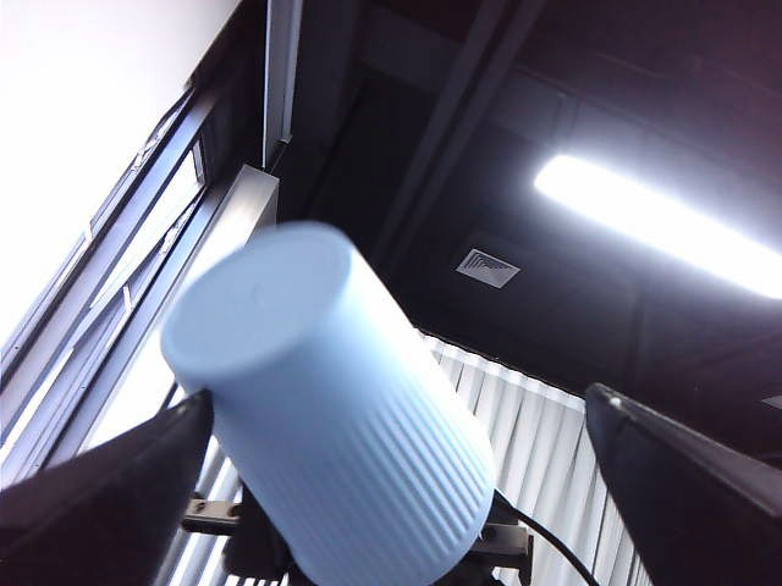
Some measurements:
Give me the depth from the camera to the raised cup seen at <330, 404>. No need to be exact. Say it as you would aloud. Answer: thirteen centimetres
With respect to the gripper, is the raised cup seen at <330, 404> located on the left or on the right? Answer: left
